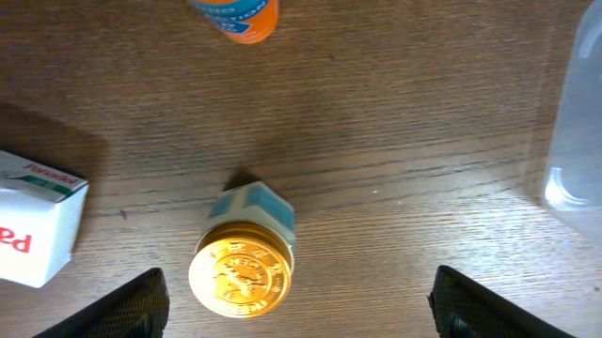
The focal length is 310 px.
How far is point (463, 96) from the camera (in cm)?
14.7
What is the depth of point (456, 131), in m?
0.15
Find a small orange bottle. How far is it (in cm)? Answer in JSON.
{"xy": [245, 18], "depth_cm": 9.1}
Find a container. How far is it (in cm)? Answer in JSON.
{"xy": [243, 261], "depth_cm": 11.3}
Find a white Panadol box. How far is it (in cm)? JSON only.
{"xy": [42, 192], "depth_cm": 13.2}
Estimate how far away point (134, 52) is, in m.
0.14
